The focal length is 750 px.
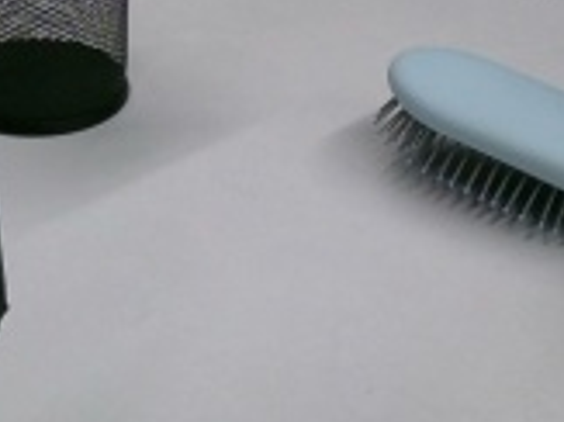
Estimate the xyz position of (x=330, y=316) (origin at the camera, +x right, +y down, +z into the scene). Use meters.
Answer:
(0.017, 0.036, 0.259)

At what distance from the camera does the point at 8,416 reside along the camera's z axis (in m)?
0.212

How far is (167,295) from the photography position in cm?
25.7

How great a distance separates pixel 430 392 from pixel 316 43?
25.3cm

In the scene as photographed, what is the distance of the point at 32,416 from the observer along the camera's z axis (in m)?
0.213

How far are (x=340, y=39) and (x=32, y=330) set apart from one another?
0.899 ft

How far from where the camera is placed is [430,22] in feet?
1.598

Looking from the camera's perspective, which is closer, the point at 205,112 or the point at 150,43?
the point at 205,112

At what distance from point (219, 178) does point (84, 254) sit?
0.071 meters

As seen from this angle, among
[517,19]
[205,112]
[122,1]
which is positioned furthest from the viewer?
[517,19]

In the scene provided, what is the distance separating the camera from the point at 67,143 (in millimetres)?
321

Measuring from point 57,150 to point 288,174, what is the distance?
0.099 m

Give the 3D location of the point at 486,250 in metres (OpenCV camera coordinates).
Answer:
(0.081, 0.015, 0.300)

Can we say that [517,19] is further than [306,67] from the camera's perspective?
Yes

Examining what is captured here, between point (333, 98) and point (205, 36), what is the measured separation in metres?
0.090

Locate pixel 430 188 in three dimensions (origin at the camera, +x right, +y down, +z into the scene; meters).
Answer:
(0.065, -0.010, 0.331)

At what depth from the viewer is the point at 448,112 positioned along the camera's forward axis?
0.311 m

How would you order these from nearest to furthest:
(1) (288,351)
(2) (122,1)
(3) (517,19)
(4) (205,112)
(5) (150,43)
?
(1) (288,351) → (2) (122,1) → (4) (205,112) → (5) (150,43) → (3) (517,19)

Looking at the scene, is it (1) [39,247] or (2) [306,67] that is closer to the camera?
(1) [39,247]

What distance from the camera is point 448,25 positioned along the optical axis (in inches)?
19.06

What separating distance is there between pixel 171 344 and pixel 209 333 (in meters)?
0.013

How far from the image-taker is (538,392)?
0.244m

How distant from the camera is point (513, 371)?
250 mm
